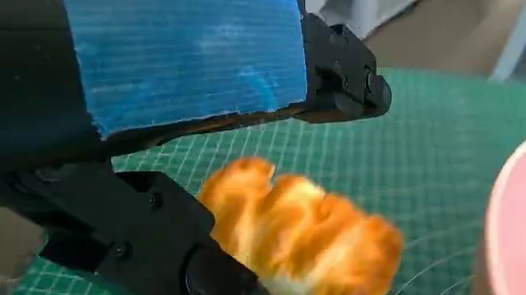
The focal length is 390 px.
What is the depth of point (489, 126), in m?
0.307
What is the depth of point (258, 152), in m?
0.281
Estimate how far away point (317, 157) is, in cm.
28.0
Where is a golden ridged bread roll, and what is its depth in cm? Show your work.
Position in the image: (306, 240)
Opposite edges: (200, 192), (391, 287)
Size in the image = sqrt((391 - 200)**2 + (287 - 192)**2) = 213 px
True size ~ 11.1 cm
Distance = focal length * true size / size in the image = 390 * 11.1 / 213 = 20.3 cm
